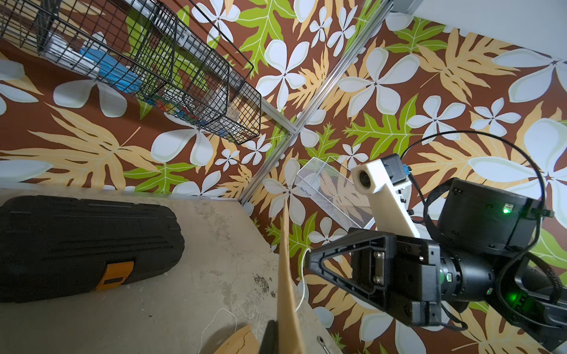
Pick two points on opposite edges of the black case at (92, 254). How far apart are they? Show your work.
True span ≈ 13.7 cm
Edges: (92, 200), (92, 290)
Span in the image = 290 - 200 = 90 px
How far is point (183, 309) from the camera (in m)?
0.38
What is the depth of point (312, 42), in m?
0.61
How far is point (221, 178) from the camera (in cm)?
73.6
